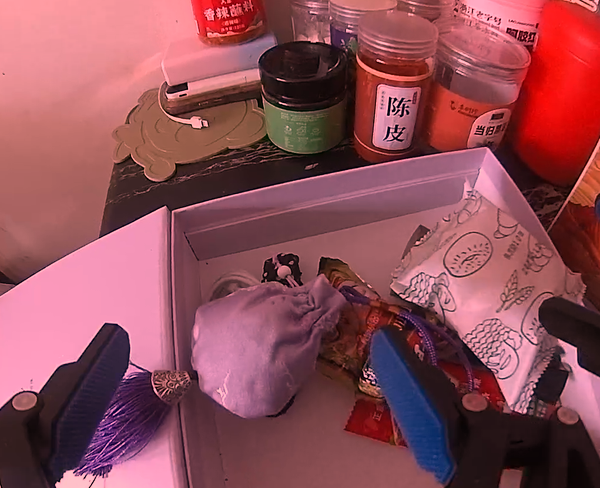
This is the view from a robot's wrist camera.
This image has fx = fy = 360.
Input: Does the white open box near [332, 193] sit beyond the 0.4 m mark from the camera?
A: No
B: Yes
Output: A
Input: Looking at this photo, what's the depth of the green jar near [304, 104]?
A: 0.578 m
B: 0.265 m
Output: B
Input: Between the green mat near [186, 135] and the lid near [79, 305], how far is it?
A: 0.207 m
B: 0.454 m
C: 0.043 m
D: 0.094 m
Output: A
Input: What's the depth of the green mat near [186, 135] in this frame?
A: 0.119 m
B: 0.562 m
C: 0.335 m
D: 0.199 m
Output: C
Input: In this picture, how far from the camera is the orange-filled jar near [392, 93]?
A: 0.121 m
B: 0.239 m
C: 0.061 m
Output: B
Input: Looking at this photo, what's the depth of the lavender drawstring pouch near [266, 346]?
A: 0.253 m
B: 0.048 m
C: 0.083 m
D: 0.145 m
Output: D
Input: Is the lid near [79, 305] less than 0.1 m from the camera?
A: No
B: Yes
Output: A
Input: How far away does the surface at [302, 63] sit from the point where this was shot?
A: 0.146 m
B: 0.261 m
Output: B
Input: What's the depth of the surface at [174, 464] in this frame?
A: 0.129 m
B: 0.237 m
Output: A
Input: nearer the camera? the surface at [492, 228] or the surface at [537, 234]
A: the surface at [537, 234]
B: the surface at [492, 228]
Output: B
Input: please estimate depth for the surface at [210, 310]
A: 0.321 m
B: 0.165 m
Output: B
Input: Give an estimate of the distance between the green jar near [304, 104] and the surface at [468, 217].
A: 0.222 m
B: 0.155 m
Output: B
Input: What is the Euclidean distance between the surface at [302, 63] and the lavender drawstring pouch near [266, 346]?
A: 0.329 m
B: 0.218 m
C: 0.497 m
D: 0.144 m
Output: B
